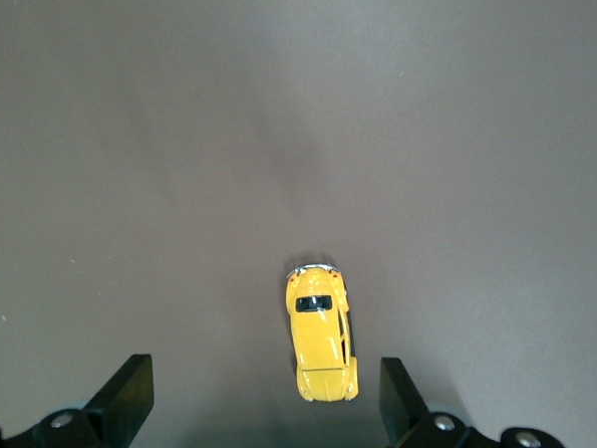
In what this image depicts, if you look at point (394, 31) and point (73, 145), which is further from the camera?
point (73, 145)

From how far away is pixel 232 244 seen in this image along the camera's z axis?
1.007ft

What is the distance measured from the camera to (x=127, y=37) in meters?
0.295

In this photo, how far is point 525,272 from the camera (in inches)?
10.88

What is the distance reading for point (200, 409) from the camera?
1.091 ft

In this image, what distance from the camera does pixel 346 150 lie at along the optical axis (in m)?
0.283

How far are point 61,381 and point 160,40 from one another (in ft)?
1.016

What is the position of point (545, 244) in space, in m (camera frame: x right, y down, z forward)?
(0.173, 0.014, 0.272)

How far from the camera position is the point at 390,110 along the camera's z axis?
0.274 metres

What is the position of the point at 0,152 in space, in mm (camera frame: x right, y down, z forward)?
(-254, -61, 326)

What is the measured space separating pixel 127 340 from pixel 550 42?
0.390 m

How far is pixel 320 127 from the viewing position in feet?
0.930

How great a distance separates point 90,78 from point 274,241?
19.5cm

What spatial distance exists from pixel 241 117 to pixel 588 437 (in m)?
0.350

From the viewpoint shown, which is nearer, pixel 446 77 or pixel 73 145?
pixel 446 77

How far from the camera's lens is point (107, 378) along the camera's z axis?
342 millimetres

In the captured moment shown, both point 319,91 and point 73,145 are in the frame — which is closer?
point 319,91
